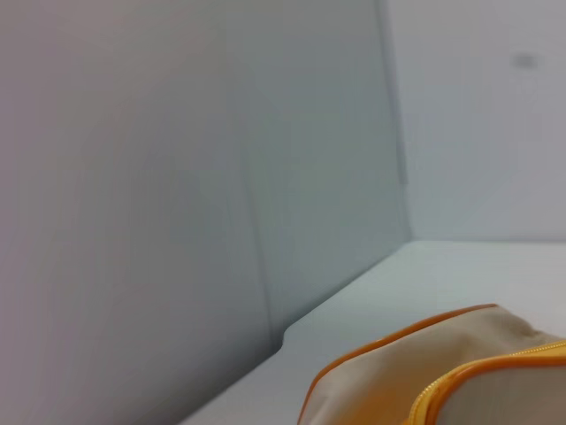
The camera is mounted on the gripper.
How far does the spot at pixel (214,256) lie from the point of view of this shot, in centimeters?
It's 52.8 cm away.

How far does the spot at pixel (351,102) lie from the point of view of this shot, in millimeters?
Around 764 mm.

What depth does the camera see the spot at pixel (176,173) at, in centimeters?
The spot at pixel (176,173) sits about 49.1 cm away.

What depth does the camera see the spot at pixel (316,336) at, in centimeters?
Roughly 58.4 cm from the viewpoint.

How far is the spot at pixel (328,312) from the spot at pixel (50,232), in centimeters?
Around 35.5 cm, point to point.

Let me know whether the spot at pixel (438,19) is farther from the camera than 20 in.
yes

